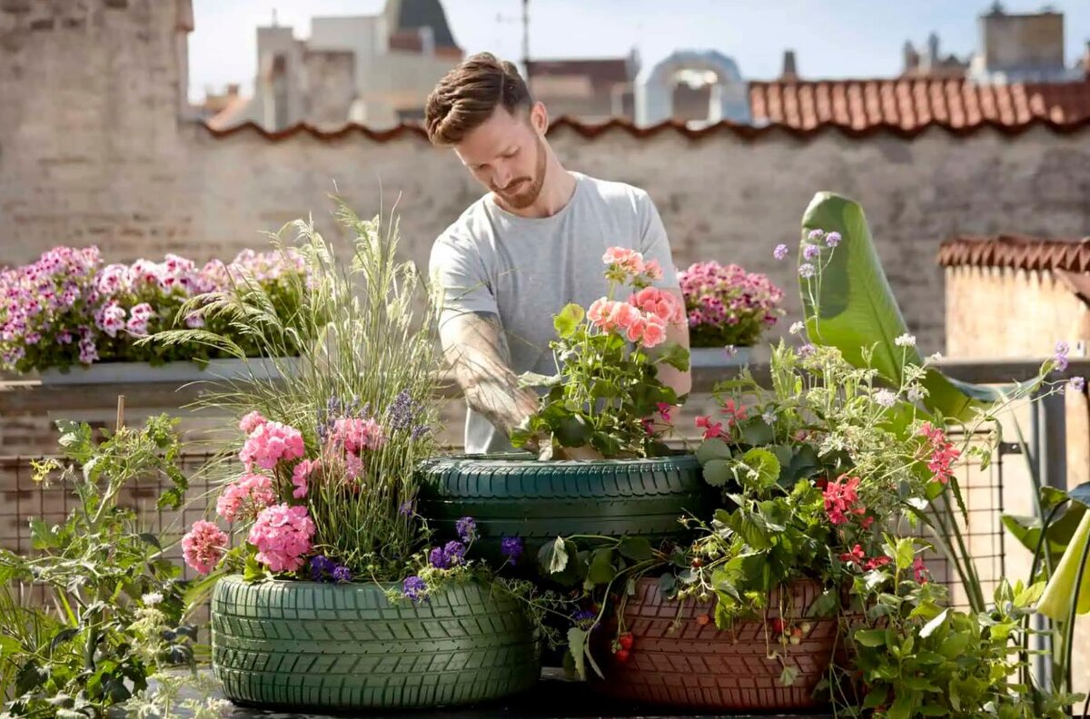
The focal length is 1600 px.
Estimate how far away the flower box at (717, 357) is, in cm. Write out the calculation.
Edge pixels: (690, 358), (752, 356)
Physical size ≈ 22.1 cm
Size in the image = √((752 - 690)² + (358 - 356)²) = 62 px
Depth = focal length · physical size / size in the image = 1600 · 22.1 / 62 = 570.3 cm
